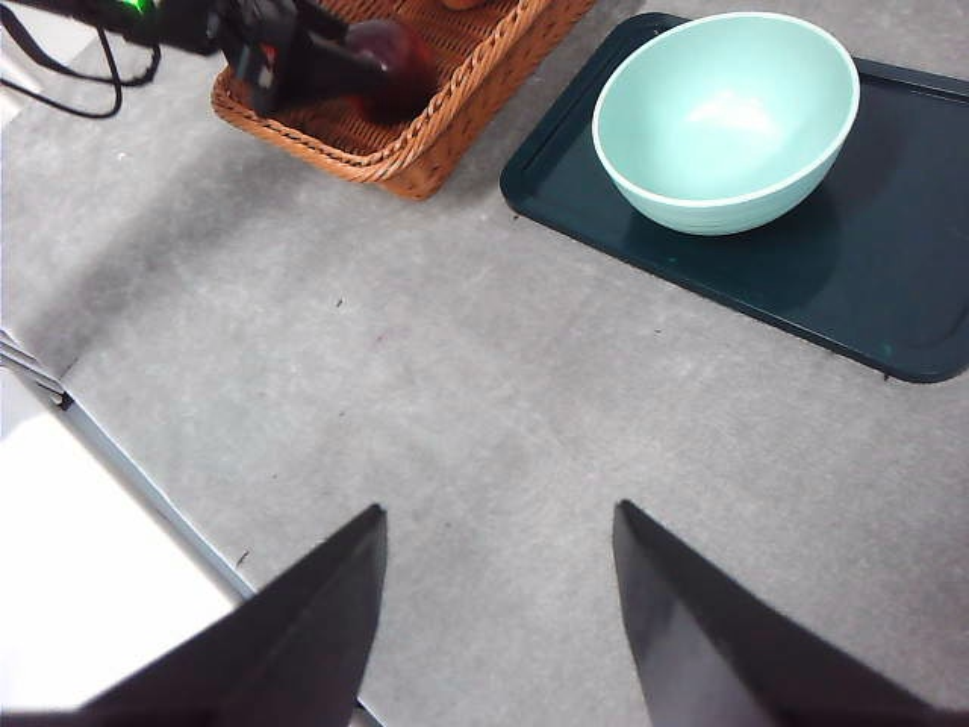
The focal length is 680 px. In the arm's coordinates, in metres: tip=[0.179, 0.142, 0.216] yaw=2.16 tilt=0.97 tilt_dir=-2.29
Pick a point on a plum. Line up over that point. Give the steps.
Plum: at (398, 53)
Spot straight below the gripper: (663, 669)
Gap right in the picture ≈ -0.112 m
Gap up in the picture ≈ 0.355 m
Picture right, in the arm's axes = (cos(yaw), sin(yaw)) = (cos(2.16), sin(2.16)) = (-0.556, 0.831)
Picture up, in the arm's axes = (-sin(yaw), cos(yaw)) = (-0.831, -0.556)
Move = gap right * picture right + gap up * picture up = -0.112 * (-0.556, 0.831) + 0.355 * (-0.831, -0.556) = (-0.233, -0.290) m
New position = tip + move = (0.179, 0.142) + (-0.233, -0.290) = (-0.054, -0.148) m
Distance to move = sqrt((-0.233)^2 + (-0.290)^2) = 0.372 m
Lined up before moving (within 0.02 m)? 0.372 >= 0.02, so no
